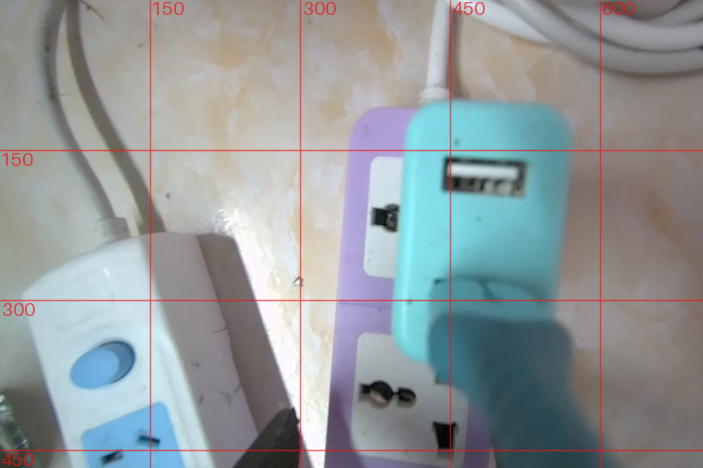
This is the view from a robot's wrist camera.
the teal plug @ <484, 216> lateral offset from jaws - right: 1.5 cm
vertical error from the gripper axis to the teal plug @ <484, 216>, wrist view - up: 6.6 cm
